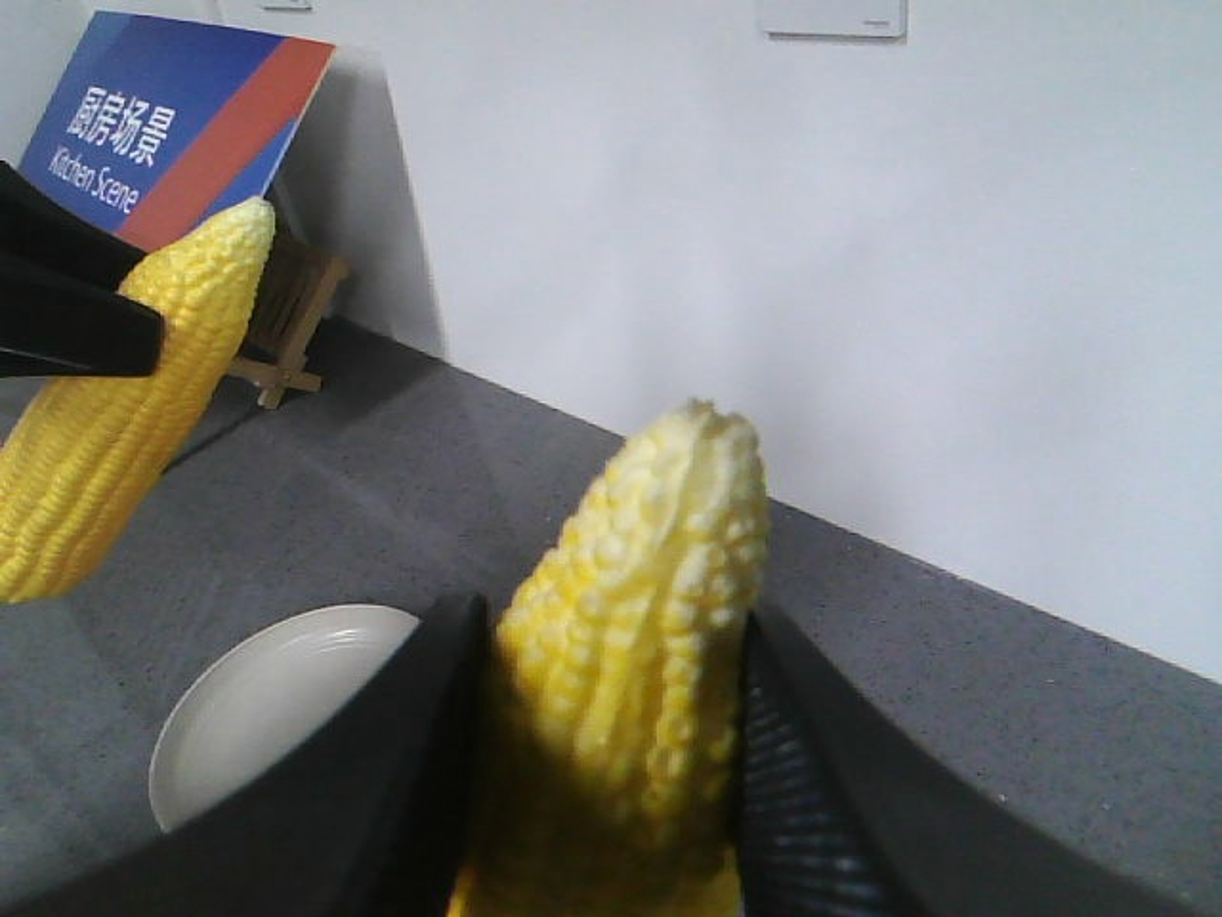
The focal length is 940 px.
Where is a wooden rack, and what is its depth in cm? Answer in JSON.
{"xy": [287, 314], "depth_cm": 101.0}
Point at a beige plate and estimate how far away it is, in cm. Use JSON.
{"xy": [266, 705], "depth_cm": 63.5}
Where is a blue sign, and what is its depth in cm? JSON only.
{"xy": [161, 127], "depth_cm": 92.0}
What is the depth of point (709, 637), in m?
0.099
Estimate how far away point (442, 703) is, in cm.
8.5
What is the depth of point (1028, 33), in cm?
45.5
